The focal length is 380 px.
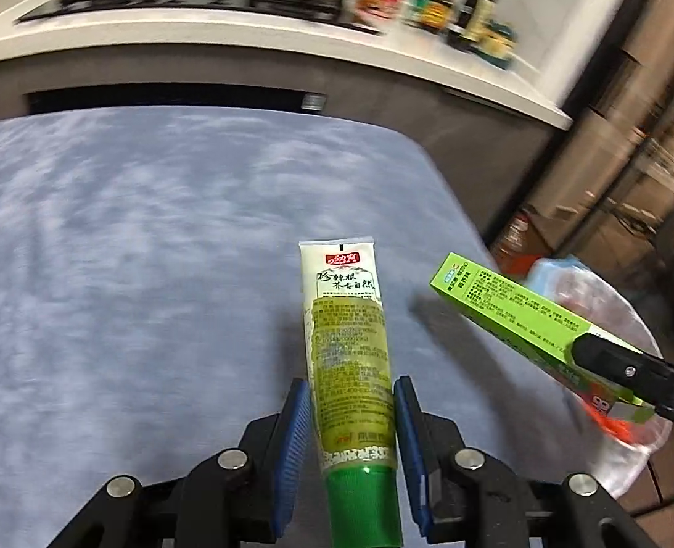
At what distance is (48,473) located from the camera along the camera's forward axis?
144mm

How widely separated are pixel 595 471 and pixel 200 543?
1.193ft

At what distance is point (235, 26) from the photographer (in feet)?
1.668

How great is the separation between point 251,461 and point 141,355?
171 millimetres

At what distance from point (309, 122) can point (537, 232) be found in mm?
909

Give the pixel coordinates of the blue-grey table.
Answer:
(103,271)

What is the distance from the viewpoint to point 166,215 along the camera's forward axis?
0.291m

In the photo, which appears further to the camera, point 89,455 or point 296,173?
point 296,173

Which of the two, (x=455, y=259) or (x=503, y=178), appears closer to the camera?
(x=455, y=259)

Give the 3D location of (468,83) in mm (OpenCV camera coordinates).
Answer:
(274, -404, 695)

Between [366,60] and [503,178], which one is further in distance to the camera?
[503,178]

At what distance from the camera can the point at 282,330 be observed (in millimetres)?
250

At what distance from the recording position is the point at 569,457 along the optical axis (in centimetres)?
23.6

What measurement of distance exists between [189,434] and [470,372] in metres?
0.201

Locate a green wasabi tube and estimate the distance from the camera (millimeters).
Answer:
(349, 345), 129 millimeters

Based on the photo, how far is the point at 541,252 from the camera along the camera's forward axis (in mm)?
1060

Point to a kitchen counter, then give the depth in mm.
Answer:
(288,42), 557 mm

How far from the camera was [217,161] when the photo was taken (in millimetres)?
353

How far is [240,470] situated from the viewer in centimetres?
7.1

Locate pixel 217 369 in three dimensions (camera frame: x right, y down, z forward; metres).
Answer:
(-0.074, 0.058, 0.219)
